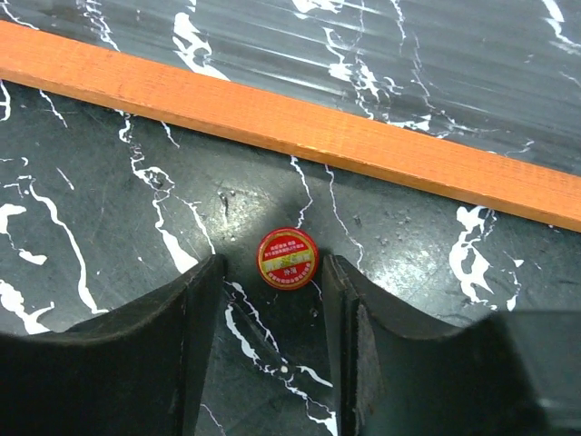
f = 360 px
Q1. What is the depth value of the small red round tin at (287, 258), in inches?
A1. 5.8

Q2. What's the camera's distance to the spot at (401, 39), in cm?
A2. 15.5

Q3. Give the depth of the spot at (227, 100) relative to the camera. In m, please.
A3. 0.131

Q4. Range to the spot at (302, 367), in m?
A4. 0.154

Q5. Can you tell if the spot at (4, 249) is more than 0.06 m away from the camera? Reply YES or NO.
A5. YES

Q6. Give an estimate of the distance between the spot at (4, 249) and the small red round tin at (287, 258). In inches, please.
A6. 4.8

